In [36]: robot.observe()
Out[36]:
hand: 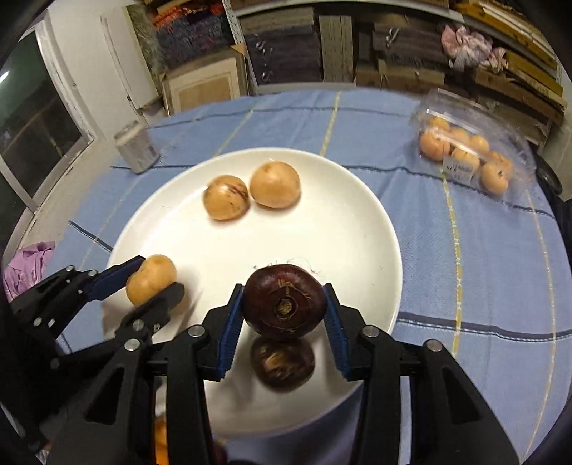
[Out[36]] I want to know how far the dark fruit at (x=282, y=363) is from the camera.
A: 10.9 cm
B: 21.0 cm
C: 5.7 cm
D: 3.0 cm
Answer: A: 10.9 cm
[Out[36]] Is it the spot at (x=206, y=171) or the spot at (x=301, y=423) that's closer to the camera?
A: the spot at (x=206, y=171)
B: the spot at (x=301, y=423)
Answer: B: the spot at (x=301, y=423)
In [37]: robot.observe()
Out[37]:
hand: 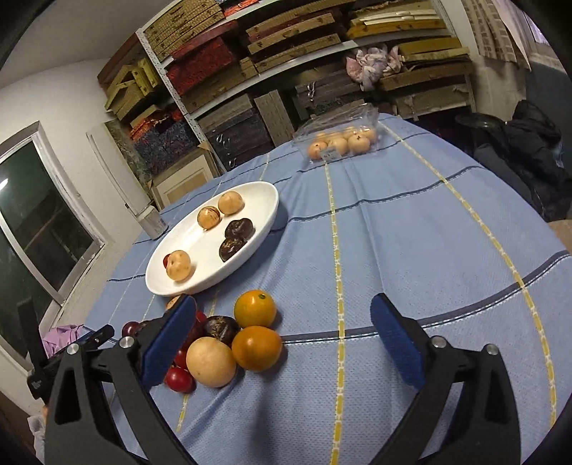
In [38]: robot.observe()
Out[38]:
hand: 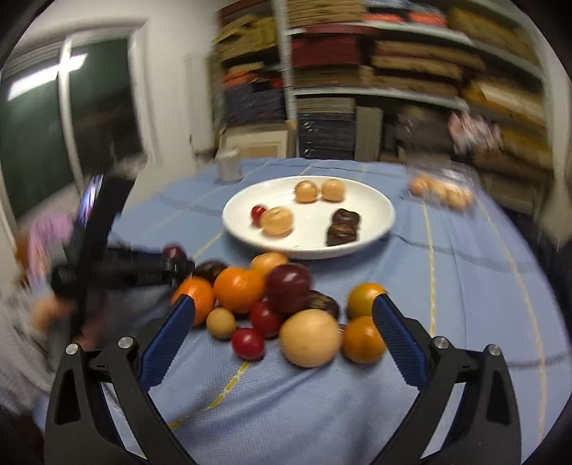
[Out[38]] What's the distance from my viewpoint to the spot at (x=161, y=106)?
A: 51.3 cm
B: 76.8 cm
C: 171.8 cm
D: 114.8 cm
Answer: D: 114.8 cm
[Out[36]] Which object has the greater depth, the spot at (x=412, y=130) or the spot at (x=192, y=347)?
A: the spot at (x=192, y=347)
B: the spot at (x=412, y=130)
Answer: B: the spot at (x=412, y=130)
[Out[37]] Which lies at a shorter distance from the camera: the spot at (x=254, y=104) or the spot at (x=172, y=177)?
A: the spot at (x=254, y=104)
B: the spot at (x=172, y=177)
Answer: A: the spot at (x=254, y=104)
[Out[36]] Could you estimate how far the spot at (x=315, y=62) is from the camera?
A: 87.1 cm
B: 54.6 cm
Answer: A: 87.1 cm
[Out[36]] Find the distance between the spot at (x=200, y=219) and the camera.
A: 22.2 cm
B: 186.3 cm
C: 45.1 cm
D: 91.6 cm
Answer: A: 22.2 cm
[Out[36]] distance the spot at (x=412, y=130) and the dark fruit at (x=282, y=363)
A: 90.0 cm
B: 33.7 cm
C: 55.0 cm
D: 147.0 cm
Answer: B: 33.7 cm
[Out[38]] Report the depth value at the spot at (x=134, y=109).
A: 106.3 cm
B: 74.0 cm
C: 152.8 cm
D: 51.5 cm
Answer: A: 106.3 cm
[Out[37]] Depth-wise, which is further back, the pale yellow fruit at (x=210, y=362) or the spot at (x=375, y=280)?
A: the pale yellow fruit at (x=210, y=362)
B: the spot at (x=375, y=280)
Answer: B: the spot at (x=375, y=280)
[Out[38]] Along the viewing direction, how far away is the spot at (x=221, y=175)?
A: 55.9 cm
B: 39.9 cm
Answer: A: 55.9 cm
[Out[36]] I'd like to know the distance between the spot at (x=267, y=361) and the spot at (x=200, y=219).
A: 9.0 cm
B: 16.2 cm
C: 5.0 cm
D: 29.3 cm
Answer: B: 16.2 cm
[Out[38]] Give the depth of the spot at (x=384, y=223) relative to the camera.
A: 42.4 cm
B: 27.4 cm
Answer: B: 27.4 cm
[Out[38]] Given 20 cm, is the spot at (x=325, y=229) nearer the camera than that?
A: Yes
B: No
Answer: B: No
